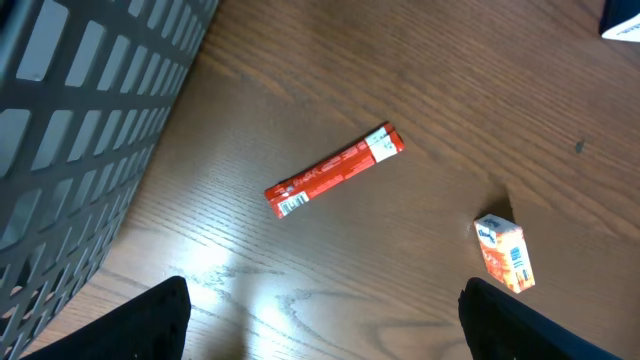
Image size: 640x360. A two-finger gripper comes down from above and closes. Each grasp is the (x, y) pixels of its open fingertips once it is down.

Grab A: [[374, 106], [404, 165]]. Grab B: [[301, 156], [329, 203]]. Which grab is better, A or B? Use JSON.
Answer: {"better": "B", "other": "off_balance"}

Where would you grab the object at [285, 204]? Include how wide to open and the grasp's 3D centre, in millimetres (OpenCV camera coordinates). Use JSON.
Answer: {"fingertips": [[324, 150], [344, 188]], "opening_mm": 49, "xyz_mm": [14, -11, 357]}

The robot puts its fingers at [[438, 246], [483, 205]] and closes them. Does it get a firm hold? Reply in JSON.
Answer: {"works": false, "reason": "misses"}

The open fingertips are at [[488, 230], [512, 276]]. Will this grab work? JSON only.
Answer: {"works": false, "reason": "finger_hits_object"}

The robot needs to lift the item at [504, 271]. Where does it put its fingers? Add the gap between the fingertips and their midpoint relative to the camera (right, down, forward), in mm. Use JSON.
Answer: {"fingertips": [[472, 258], [525, 236]], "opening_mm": 69, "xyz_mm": [205, 78, 374]}

